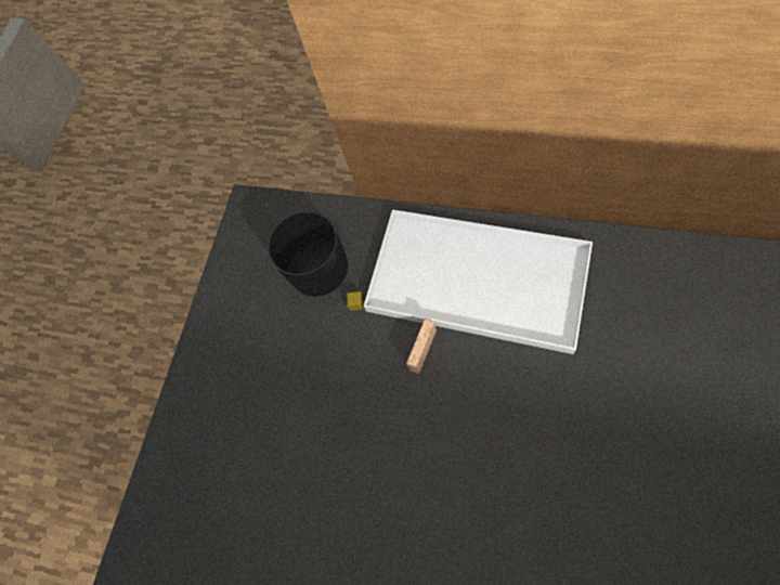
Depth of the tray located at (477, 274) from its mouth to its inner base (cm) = 1.6
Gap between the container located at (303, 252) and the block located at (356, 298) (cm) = 2.2
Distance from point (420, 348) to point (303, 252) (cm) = 22.1
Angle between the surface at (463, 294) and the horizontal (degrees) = 0
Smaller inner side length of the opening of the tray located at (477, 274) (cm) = 13.7
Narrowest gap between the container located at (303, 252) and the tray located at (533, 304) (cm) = 3.9
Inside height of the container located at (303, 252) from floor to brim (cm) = 7.1
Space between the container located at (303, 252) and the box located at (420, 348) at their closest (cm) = 12.8
